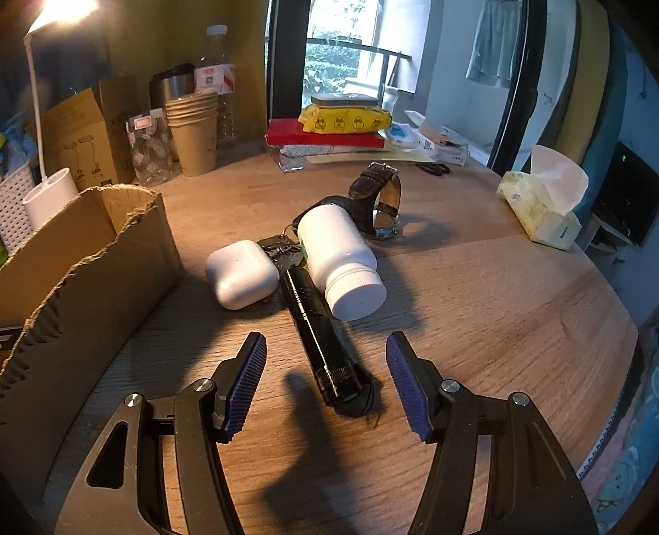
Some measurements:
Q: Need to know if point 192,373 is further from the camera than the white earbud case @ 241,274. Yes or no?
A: no
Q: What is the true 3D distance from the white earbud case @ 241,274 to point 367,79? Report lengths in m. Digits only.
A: 2.412
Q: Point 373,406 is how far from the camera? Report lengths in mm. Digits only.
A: 120
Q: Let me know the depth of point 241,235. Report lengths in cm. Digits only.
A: 21.5
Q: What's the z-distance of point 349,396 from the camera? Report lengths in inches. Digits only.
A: 4.4
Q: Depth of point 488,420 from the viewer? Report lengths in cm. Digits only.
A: 5.9
